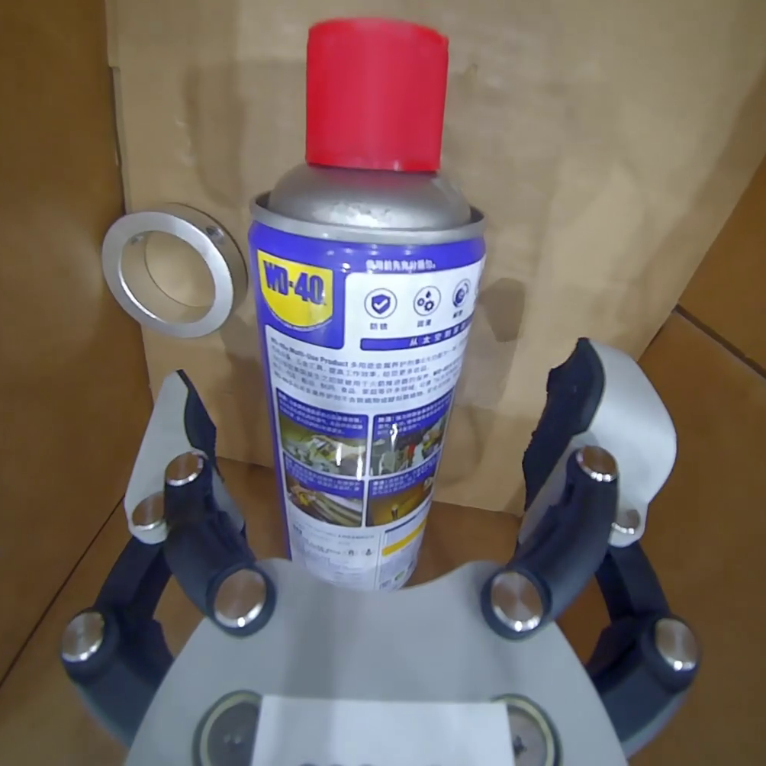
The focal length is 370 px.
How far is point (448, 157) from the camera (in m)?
0.119
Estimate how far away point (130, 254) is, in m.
0.135
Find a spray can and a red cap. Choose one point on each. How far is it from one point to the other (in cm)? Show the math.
Spray can: at (366, 249), depth: about 6.3 cm
Red cap: at (377, 76), depth: about 6.1 cm
Offset across the image: about 3.0 cm
Depth offset = 6.3 - 6.1 = 0.2 cm
Total distance = sqrt(offset across the image^2 + depth offset^2) = sqrt(3.0^2 + 0.2^2) = 3.0 cm
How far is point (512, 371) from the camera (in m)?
0.163
